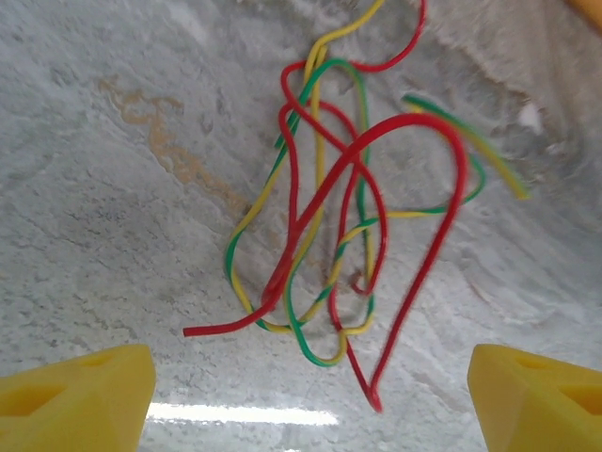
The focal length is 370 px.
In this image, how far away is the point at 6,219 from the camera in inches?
4.43

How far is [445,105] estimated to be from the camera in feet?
0.629

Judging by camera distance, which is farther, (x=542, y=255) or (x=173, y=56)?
(x=542, y=255)

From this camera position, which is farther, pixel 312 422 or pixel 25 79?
pixel 312 422

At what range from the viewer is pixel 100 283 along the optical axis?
124 mm

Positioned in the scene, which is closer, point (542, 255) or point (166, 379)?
point (166, 379)

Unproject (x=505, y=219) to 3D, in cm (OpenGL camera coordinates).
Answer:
(11.6, 0.4, -21.2)

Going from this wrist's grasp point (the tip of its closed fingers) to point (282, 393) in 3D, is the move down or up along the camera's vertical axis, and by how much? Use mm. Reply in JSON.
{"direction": "down", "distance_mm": 34}

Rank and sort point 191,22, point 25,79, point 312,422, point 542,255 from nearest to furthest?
point 25,79
point 191,22
point 312,422
point 542,255

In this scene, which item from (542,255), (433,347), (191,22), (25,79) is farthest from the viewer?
(542,255)

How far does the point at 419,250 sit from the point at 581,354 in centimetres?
16.1

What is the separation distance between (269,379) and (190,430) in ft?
0.112

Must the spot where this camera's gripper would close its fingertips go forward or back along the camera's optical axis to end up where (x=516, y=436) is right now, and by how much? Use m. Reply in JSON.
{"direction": "back", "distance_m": 0.019}

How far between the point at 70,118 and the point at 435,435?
0.702 ft

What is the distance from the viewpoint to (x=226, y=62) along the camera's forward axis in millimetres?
142

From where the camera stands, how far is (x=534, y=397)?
0.068 m

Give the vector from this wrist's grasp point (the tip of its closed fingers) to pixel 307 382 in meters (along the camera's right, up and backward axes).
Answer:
(-0.001, -0.031, -0.064)

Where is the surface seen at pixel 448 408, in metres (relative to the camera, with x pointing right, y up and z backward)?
(0.075, -0.095, -0.192)

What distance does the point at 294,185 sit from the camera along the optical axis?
153 mm

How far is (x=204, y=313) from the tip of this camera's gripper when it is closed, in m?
0.060

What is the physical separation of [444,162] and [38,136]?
6.86 inches

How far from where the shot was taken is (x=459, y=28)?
196 millimetres

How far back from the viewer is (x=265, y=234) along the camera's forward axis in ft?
0.489

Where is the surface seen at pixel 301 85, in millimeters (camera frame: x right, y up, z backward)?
(-2, 60, -156)

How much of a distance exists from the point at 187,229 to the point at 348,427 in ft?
0.373

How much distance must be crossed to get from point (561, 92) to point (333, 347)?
0.720 feet

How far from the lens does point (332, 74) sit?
0.163 metres
